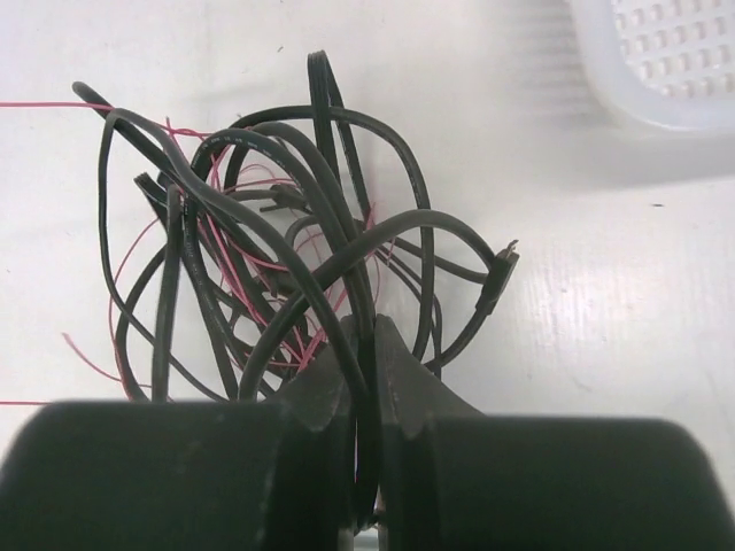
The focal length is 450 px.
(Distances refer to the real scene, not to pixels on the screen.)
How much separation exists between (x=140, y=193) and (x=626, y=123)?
0.339 m

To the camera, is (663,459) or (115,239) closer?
(663,459)

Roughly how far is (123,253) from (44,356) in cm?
10.8

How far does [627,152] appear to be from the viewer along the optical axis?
0.262m

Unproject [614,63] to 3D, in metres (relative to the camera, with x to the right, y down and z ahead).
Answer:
(0.148, -0.131, 0.266)

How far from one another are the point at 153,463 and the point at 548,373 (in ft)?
0.868

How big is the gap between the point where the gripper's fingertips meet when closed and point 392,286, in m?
0.140

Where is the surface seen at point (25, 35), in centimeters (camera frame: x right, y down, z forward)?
(-29.7, -21.4, 38.6)

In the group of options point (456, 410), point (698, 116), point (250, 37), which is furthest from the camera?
point (250, 37)

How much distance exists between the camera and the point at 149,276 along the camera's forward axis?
1.022 ft

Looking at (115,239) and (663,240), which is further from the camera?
(115,239)

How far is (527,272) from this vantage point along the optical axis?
0.270 m

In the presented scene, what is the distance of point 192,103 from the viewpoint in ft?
1.110

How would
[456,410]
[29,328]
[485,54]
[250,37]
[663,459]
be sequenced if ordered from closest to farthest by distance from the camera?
[663,459]
[456,410]
[485,54]
[250,37]
[29,328]

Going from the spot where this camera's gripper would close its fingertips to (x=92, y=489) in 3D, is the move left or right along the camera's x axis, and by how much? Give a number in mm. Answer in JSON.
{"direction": "left", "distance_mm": 18}

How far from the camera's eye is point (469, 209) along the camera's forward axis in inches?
11.09

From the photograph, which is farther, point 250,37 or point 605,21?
point 250,37

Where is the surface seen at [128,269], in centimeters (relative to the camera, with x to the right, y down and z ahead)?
(-18.4, -0.9, 34.0)

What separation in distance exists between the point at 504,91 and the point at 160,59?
0.265m

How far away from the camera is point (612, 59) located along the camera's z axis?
267 millimetres

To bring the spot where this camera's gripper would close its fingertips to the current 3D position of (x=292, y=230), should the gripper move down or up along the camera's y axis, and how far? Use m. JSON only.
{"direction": "up", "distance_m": 0.051}

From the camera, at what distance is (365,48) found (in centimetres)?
30.9

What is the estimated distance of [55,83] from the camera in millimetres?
373

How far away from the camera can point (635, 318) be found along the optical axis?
0.254 m

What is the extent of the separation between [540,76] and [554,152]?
0.164 feet

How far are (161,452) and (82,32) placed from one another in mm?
463

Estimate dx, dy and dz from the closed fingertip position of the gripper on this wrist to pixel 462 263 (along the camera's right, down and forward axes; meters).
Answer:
(0.059, -0.029, 0.130)
